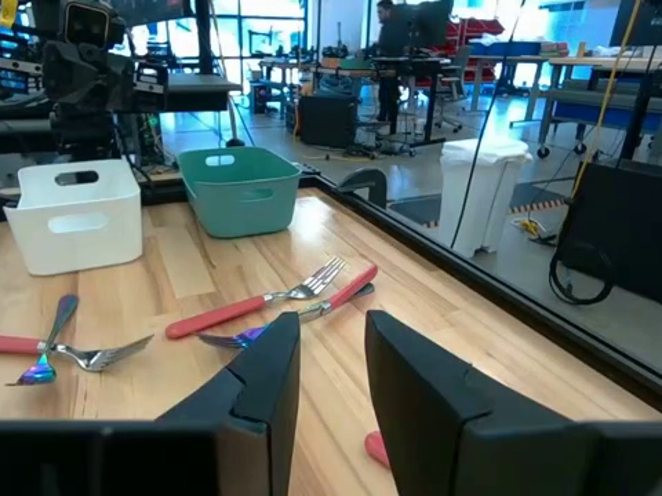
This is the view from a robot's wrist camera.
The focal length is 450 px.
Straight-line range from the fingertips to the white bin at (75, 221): 44.4 cm.
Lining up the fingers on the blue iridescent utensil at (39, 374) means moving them 19.6 cm left and 14.1 cm down.
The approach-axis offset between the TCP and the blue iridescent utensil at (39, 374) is 17.3 cm.
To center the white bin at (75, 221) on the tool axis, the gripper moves 24.6 cm left and 8.2 cm down.
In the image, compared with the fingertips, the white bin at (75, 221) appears higher.
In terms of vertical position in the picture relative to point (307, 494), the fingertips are further up.
